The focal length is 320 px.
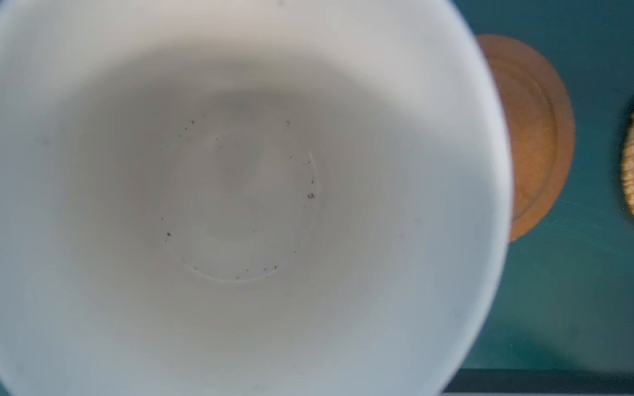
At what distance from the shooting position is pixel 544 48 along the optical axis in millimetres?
210

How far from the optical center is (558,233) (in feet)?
0.726

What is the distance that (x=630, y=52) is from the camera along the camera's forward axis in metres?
0.222

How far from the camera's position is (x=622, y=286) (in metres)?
0.234

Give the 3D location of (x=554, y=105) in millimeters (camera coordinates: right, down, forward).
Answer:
(128, -47, 207)

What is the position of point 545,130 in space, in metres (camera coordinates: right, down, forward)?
(0.124, -0.034, 0.206)

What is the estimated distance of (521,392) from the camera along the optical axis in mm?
225

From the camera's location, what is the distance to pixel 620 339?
237mm

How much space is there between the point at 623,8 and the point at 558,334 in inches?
7.10

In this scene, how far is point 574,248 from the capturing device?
224mm

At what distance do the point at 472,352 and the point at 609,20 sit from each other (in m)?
0.194

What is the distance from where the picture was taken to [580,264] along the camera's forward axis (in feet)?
0.742

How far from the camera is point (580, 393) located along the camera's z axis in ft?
0.770

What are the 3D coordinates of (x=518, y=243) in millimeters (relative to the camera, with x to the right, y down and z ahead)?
(118, 27, 216)

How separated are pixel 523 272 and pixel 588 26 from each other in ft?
0.441
